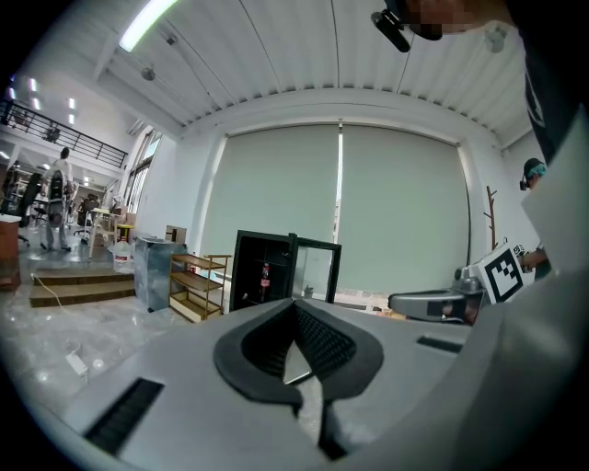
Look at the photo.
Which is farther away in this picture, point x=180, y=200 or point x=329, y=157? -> point x=180, y=200
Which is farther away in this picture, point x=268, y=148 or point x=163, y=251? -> point x=268, y=148
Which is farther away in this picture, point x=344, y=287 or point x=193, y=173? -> point x=193, y=173
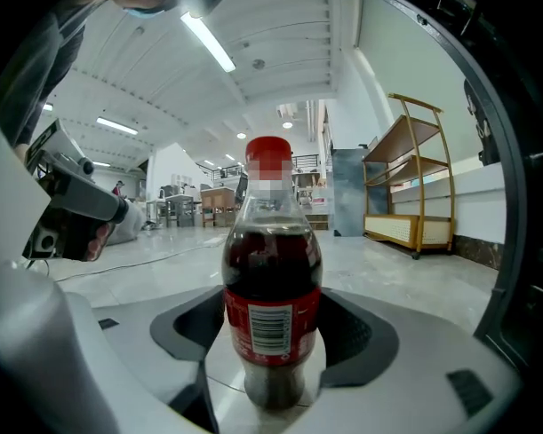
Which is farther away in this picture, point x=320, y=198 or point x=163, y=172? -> point x=163, y=172
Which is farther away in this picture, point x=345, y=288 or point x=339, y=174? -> point x=339, y=174
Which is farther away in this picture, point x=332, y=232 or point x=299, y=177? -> point x=299, y=177
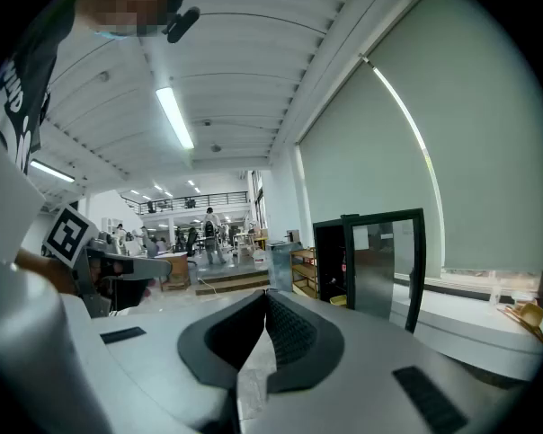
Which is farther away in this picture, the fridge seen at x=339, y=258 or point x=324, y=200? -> point x=324, y=200
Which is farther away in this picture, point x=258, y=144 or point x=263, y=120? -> point x=258, y=144
